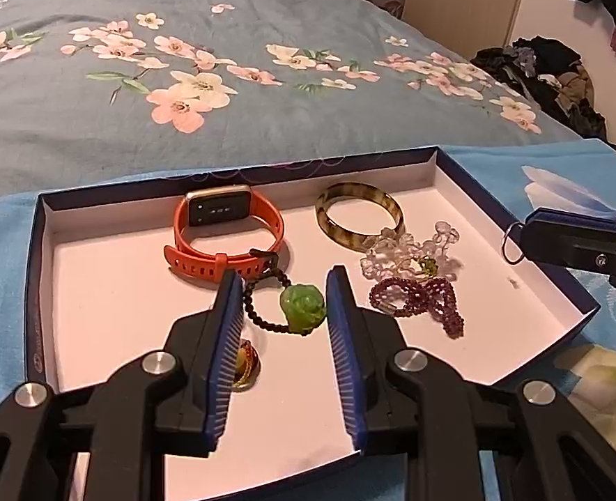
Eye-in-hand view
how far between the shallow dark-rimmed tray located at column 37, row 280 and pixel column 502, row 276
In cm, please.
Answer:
28.5 cm
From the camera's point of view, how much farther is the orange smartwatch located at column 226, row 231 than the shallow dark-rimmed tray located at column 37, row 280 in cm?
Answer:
8.0 cm
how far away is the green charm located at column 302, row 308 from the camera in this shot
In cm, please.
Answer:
12.7 cm
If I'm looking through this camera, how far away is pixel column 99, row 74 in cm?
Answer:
46.8 cm
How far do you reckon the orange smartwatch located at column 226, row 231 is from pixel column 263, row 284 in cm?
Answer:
4.7 cm
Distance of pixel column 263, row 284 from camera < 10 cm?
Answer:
no
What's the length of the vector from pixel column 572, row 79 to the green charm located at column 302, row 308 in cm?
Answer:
174.9 cm
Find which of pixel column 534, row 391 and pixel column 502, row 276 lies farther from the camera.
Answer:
pixel column 502, row 276
